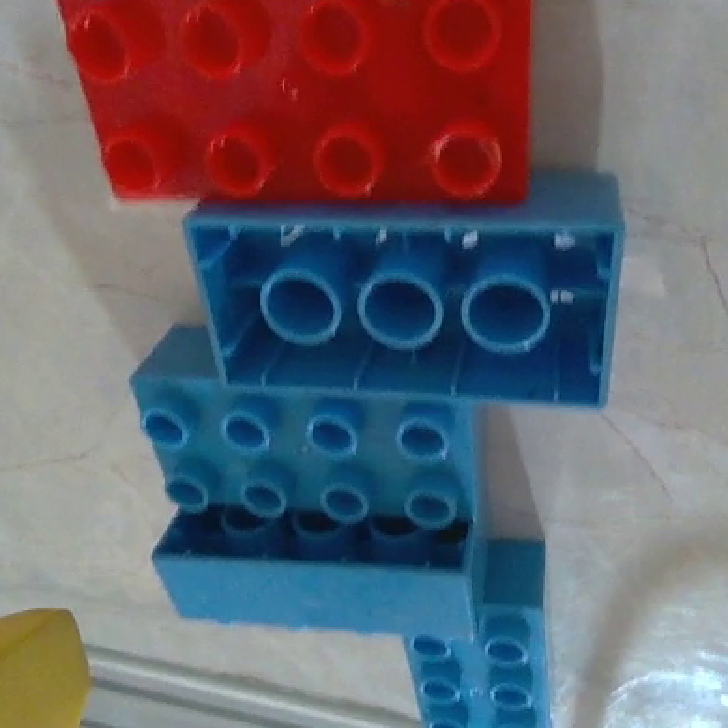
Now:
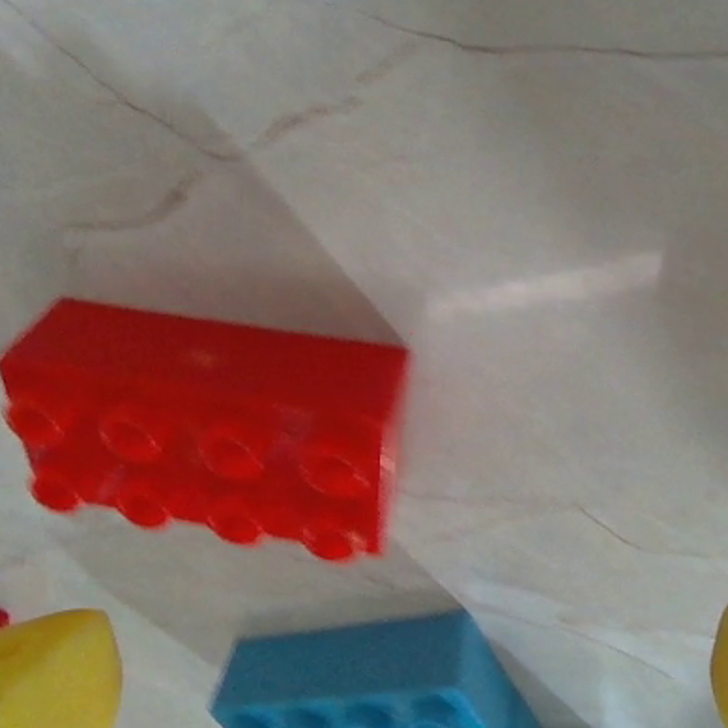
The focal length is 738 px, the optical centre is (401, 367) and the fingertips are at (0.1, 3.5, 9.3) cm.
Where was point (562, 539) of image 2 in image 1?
[660, 284]
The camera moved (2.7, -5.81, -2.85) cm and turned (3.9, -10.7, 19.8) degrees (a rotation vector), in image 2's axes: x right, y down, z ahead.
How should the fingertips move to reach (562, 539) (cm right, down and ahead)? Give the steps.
Match in image 1: (660, 284)
Lens distortion: small
Corrected for the turn = (660, 284) rotated by (-3.9, 10.7, -19.8) degrees = (782, 215)
Shift in y = 215 - 539 = -324 px
Pixels from centre = 215 - 367 = -152 px
Depth = (focal length * move down - pixels from centre * move ahead) / shift = (738 * (-5.81) - (-152) * (-2.85)) / (-324) = (-4287.78 - 433.2) / (-324) = -4720.98 / (-324) = 14.6 cm
Right of the camera = (x - centre x) * depth / focal length = (562 - 401) * 14.6 / 738 = 3.2 cm
Down from the camera = (y - centre y) * depth / focal length = (539 - 367) * 14.6 / 738 = 3.4 cm
From the fingertips = (right, down, depth) - fingertips = (3.2, 3.4, 14.6) - (0.1, 3.5, 9.3) = (3.1, -0.1, 5.3) cm
Is that point where the fingertips would close? no
